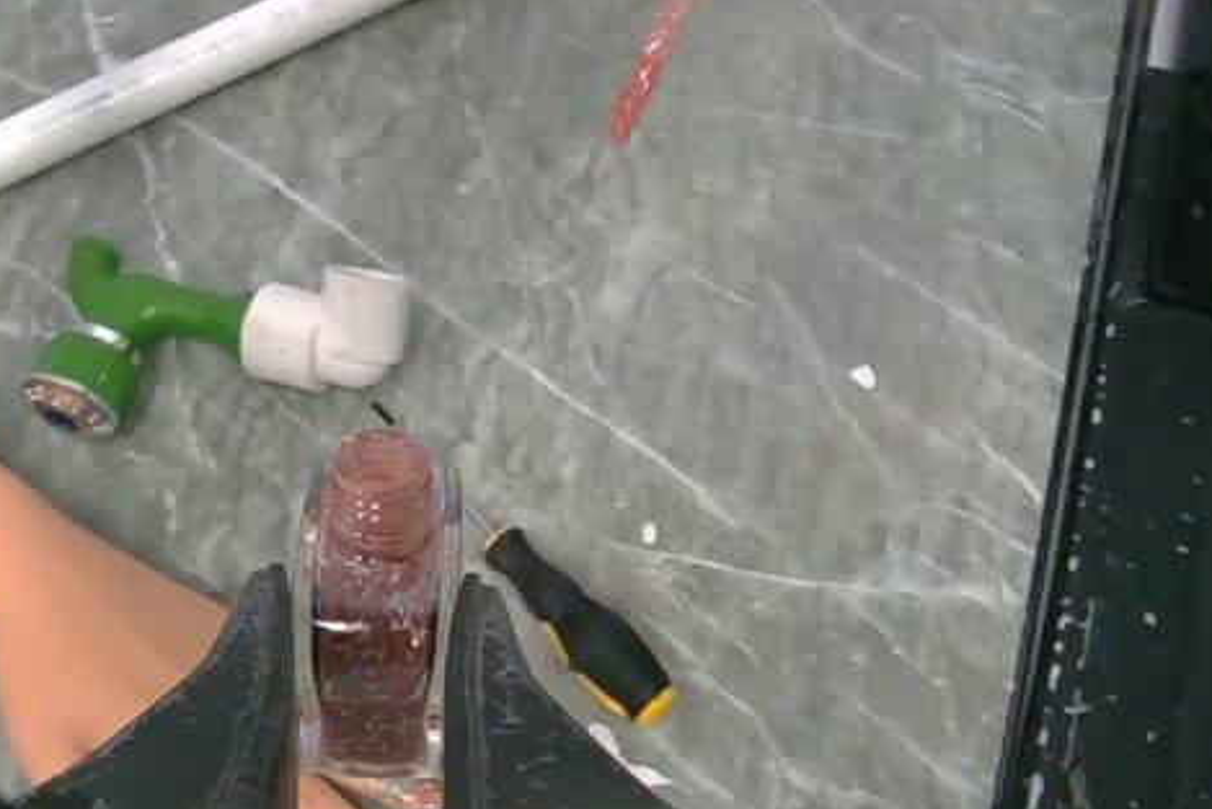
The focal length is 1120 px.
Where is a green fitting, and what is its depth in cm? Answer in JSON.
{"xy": [143, 311], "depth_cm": 44.2}
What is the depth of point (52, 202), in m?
0.494
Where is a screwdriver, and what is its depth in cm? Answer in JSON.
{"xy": [608, 655], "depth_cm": 37.5}
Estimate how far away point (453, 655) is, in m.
0.117
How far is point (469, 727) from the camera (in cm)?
9.5
